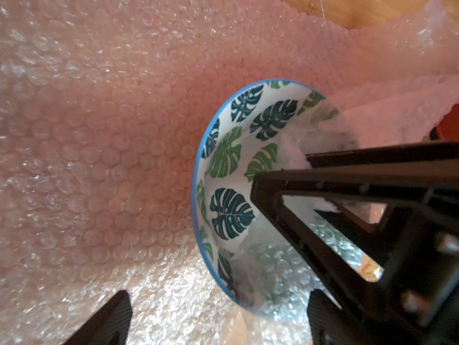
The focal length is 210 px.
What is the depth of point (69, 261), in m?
0.122
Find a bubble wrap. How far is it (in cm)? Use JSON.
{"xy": [69, 97], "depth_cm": 12.5}
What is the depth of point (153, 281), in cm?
14.0
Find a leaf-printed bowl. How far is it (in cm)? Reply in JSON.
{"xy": [238, 149], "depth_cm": 15.2}
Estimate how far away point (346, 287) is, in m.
0.093
